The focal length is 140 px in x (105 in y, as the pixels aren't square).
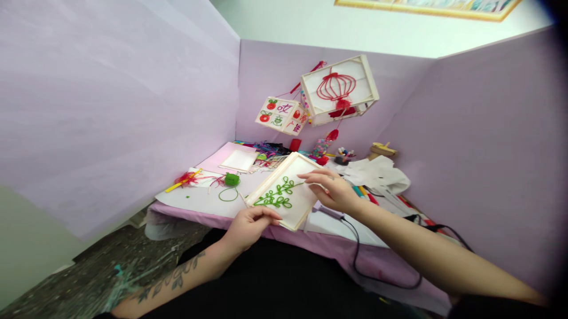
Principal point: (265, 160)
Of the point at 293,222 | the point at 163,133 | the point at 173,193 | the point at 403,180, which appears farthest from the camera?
the point at 403,180

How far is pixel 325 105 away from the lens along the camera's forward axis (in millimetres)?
475

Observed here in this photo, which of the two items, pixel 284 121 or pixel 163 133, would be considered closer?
pixel 163 133

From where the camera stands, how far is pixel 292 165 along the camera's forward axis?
33.2 centimetres

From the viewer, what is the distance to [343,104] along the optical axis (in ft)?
1.48

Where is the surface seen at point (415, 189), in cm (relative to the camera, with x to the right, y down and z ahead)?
(55.7, 14.5, 51.9)

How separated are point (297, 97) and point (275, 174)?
0.55 m

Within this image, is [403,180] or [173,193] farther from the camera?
[403,180]

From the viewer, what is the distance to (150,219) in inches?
15.21

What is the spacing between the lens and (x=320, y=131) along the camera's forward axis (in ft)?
2.51

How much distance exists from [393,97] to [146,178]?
1020 mm

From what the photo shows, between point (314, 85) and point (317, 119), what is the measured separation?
21.2 cm

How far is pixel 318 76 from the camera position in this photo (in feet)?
1.57

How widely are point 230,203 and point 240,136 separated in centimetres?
60.9

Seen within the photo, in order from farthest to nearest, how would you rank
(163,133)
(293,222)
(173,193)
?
(173,193) → (163,133) → (293,222)

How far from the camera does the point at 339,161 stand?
743 millimetres

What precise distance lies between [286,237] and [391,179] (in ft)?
1.59

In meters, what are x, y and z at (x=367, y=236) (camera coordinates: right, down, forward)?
(0.247, 0.251, 0.340)

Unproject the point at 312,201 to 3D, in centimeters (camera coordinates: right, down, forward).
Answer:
(10.7, 12.8, 31.7)

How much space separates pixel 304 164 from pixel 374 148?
47.2cm

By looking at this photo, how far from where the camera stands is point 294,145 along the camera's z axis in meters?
0.79

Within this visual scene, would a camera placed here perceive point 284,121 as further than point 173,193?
Yes

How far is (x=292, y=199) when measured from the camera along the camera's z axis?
30.2cm
